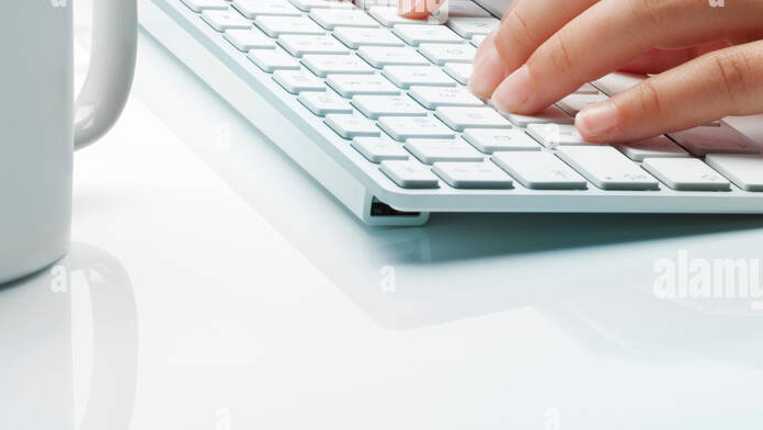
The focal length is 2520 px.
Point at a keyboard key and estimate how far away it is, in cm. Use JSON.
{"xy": [607, 167], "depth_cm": 62.1}
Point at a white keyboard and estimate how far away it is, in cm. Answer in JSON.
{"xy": [356, 49], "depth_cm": 67.6}
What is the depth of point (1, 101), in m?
0.556
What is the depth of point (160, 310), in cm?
58.8
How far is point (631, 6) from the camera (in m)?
0.643
